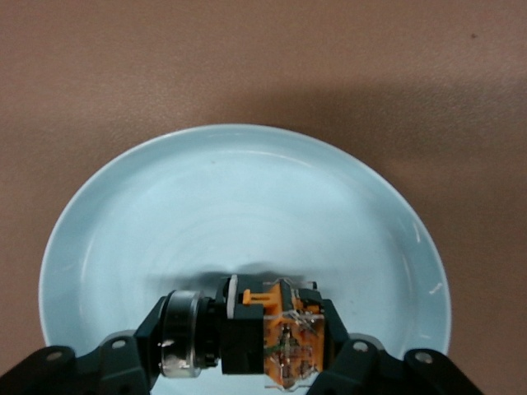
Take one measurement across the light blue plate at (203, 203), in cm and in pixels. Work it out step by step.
Real size ≈ 16.3 cm
Opposite edges: (50, 238), (433, 241)
Size in pixels = √((433 - 50)² + (241 - 238)²) = 383 px
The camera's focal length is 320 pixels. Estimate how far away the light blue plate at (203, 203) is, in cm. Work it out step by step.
Distance from the camera = focal length · real size / size in pixels = 320 · 16.3 / 383 = 13.6 cm
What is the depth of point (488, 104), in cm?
13.5
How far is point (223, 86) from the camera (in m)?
0.138
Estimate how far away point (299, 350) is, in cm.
12.5
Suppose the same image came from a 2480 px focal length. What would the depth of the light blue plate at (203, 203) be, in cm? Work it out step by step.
Distance from the camera = focal length · real size / size in pixels = 2480 · 16.3 / 383 = 105.5 cm
